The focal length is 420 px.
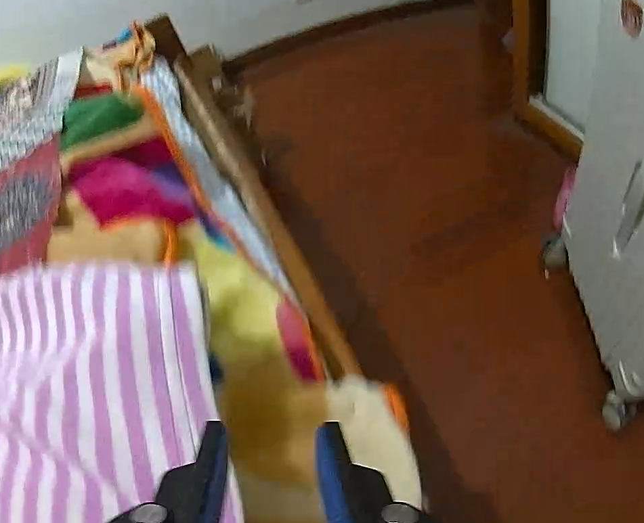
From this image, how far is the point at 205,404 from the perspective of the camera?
16.2cm

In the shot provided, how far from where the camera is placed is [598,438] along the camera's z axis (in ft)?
1.802

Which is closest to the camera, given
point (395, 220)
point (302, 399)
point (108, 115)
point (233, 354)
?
point (302, 399)

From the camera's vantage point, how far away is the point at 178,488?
0.256 feet

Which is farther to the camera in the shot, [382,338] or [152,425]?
[382,338]

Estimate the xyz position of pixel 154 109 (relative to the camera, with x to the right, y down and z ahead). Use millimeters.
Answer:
(-173, -171, 407)

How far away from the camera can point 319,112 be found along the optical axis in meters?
1.278

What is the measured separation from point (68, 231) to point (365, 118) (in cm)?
104.2

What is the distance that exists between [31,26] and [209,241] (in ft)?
4.995

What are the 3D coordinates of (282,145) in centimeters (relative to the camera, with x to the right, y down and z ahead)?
(-10.9, -34.5, 119.9)

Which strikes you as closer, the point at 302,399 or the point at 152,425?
the point at 152,425

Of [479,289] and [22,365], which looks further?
[479,289]

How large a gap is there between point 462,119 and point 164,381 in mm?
1189

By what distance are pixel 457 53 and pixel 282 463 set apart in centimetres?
162.7

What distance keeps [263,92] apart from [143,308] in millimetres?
1415

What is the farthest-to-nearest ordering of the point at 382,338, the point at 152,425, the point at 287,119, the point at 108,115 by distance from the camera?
the point at 287,119 → the point at 382,338 → the point at 108,115 → the point at 152,425

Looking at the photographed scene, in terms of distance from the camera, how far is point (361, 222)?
94.8 cm

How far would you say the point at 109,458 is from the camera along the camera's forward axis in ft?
0.459

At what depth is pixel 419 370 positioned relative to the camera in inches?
27.62

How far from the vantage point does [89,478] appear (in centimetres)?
13.2

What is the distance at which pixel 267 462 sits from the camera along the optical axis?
6.91 inches

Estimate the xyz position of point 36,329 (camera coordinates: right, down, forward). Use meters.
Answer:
(-0.160, 0.033, 0.194)

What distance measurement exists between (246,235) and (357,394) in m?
0.226
